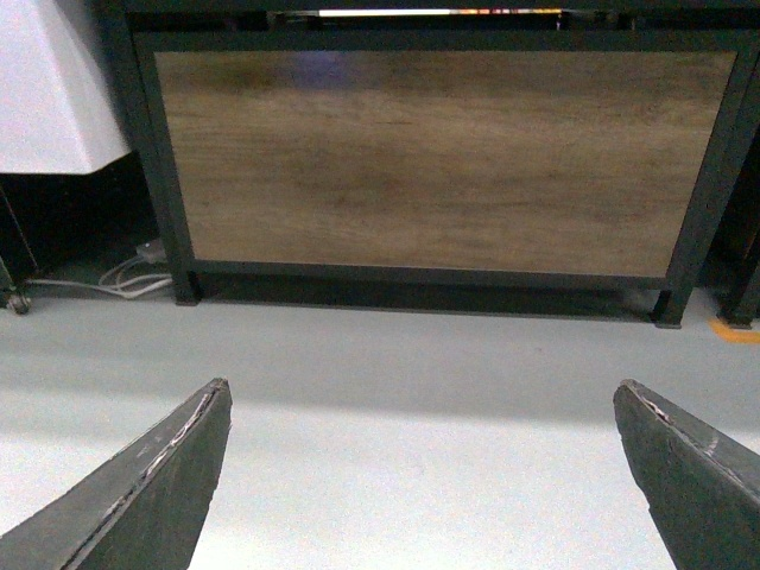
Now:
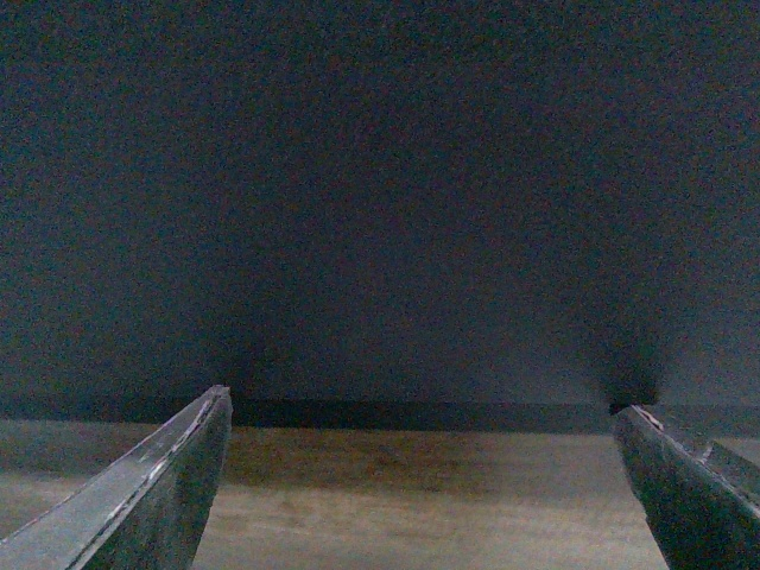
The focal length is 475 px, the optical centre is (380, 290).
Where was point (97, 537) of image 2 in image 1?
on the gripper
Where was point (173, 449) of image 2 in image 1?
on the gripper
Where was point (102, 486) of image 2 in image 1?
on the gripper
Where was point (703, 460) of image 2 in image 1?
on the gripper
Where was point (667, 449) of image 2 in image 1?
on the gripper
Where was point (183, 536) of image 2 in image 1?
on the gripper
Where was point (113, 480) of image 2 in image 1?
on the gripper
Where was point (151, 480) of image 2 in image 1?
on the gripper
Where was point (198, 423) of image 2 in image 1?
on the gripper
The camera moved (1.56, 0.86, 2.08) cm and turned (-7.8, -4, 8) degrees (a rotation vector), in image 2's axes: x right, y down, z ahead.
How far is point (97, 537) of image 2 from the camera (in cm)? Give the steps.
Same point in image 1: it moves with the camera, so can't triangulate
Depth by eye ≈ 5.9 cm
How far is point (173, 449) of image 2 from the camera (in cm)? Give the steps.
Same point in image 1: it moves with the camera, so can't triangulate
Depth by eye ≈ 7.6 cm
